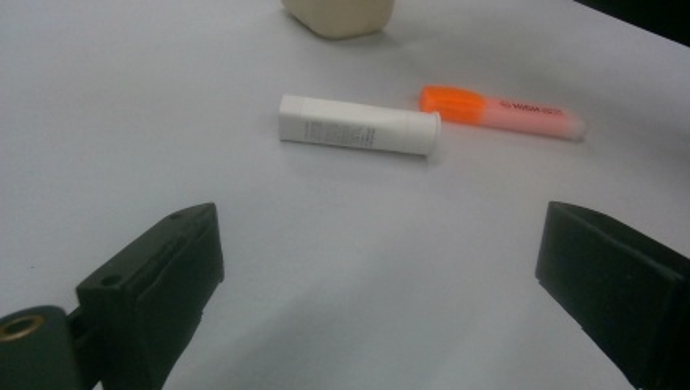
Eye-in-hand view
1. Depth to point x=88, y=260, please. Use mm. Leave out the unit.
137
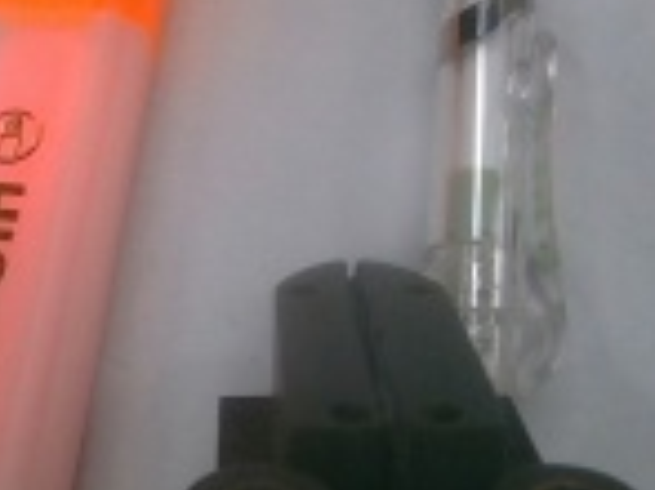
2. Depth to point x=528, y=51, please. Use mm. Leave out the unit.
127
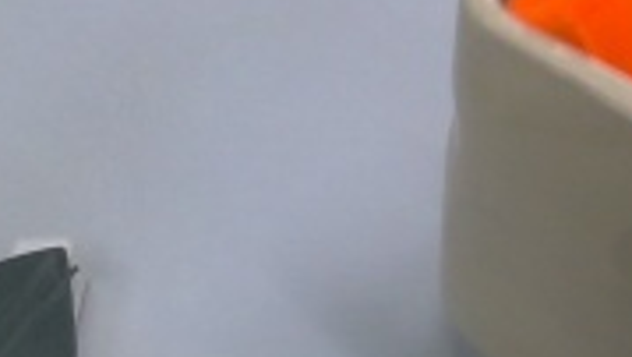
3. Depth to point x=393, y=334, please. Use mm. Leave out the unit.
221
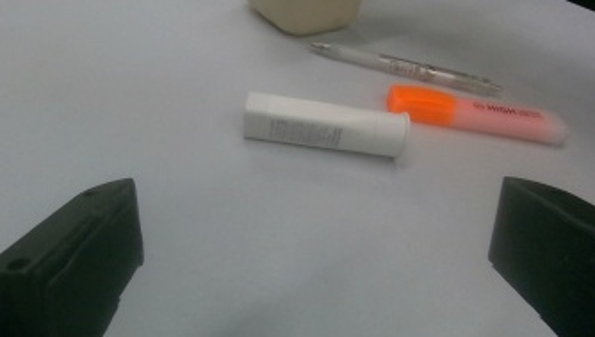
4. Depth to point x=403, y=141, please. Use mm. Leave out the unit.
212
